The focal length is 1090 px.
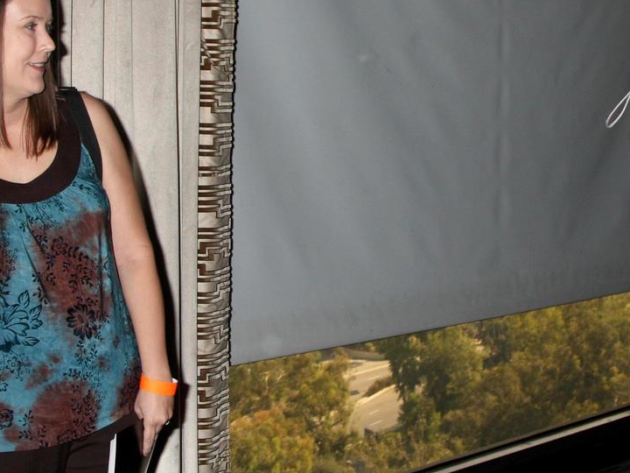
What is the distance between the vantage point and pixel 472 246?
341 centimetres

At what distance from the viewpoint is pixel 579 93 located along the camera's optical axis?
372cm

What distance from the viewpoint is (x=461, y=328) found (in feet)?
12.5

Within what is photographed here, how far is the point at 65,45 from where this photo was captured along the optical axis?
93.6 inches

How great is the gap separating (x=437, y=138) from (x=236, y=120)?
2.51 ft

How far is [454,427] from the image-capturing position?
12.6 feet

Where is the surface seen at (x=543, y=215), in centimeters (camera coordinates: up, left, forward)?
(7, -77, 365)

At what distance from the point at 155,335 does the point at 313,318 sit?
3.32 feet

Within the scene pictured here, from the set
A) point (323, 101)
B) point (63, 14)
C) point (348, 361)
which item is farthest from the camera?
point (348, 361)

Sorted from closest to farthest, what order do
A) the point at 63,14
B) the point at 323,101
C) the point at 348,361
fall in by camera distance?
the point at 63,14
the point at 323,101
the point at 348,361

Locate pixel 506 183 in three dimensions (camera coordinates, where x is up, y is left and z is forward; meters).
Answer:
(0.17, -0.62, 3.51)

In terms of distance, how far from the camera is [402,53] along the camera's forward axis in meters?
3.13

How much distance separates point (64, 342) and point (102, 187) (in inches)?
11.5

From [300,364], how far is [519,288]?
794 millimetres

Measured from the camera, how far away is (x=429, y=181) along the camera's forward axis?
3254 millimetres

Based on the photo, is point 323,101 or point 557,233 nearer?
point 323,101

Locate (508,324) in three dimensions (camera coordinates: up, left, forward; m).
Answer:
(-0.32, -0.71, 3.98)

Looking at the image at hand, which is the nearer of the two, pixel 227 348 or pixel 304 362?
pixel 227 348

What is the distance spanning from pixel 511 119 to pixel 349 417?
1.09 meters

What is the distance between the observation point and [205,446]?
2598mm

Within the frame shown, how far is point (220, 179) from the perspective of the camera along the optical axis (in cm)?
257

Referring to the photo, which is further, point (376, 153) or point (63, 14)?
point (376, 153)

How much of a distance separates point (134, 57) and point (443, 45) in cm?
115
